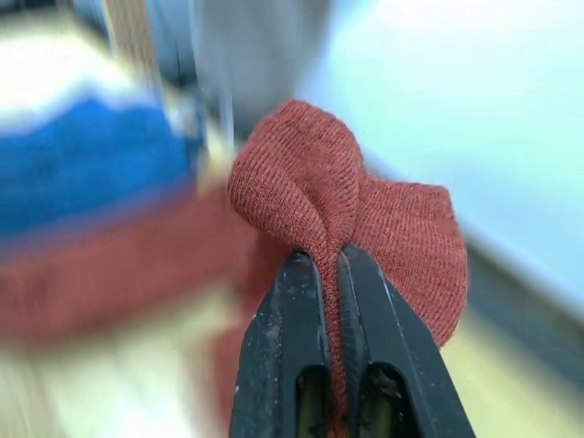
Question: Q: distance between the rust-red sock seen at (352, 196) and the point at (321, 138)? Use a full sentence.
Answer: From the rust-red sock seen at (352, 196) to the point at (321, 138) it is 2.1 cm.

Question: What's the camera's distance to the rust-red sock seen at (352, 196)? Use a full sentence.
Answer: The z-distance from the camera to the rust-red sock seen at (352, 196) is 10.5 cm.

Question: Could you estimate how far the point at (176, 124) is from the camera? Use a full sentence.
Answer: The point at (176, 124) lies at roughly 31.1 cm from the camera.

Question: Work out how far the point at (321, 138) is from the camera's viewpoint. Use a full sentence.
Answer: The distance between the lens and the point at (321, 138) is 11.1 cm.

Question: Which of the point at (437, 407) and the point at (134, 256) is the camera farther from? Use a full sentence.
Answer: Out of the point at (437, 407) and the point at (134, 256), the one further from the camera is the point at (134, 256).

